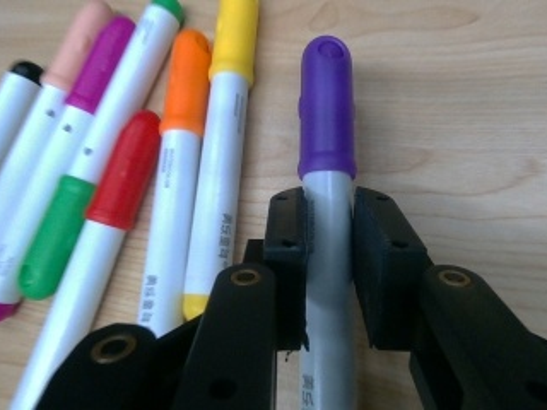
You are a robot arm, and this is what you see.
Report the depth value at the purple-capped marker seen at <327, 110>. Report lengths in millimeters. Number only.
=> 98
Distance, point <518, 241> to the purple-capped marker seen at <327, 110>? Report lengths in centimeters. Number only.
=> 7.3
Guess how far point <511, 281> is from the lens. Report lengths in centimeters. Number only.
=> 10.8
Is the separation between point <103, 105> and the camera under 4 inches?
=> nope
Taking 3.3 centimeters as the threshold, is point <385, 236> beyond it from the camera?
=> yep
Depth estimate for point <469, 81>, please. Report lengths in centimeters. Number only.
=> 12.8
